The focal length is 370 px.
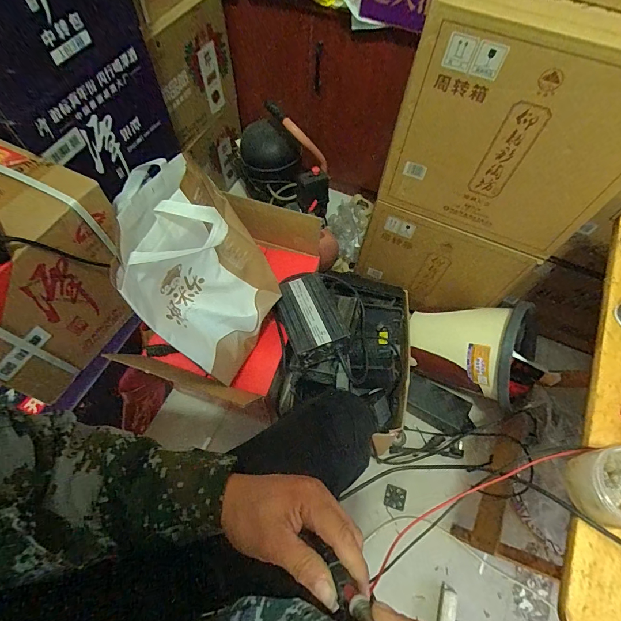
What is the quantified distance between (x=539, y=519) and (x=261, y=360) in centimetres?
72.2

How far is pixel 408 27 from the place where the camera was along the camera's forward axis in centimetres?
87.6

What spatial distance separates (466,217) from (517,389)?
42.8cm

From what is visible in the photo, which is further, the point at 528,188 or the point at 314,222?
the point at 314,222

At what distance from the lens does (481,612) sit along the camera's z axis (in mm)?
828

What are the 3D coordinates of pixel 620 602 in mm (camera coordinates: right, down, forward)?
(333, 314, 393)

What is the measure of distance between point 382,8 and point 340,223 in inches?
20.88

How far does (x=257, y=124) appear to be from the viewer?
1.01 metres

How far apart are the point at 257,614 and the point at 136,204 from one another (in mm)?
591

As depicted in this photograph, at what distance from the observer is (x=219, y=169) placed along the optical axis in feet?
3.97

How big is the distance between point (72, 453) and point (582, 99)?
2.544 feet

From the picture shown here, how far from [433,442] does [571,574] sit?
0.58 meters

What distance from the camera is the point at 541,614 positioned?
0.83 meters

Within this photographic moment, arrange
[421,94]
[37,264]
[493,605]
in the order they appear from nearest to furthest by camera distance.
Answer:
[37,264]
[421,94]
[493,605]

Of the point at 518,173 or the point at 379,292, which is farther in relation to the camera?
the point at 379,292

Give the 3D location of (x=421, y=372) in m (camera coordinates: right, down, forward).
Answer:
(0.299, 0.166, 0.983)

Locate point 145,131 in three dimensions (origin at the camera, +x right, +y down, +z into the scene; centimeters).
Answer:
(-36.7, -39.9, 81.5)

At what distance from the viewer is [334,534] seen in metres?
0.30

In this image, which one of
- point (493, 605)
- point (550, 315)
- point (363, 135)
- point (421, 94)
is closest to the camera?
point (421, 94)

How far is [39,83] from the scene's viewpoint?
1.932 feet

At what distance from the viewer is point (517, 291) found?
101.0 cm

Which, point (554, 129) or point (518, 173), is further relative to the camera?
point (518, 173)

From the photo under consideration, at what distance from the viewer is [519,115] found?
0.57 metres
